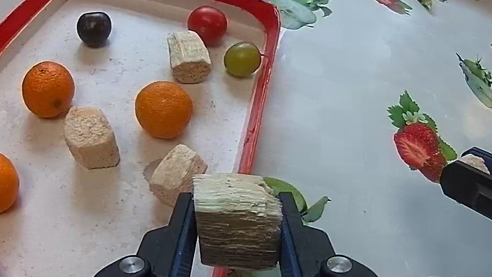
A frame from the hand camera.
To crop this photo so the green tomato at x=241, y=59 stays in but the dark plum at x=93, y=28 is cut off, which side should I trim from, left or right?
left
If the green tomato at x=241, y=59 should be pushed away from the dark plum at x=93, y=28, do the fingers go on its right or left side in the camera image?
left
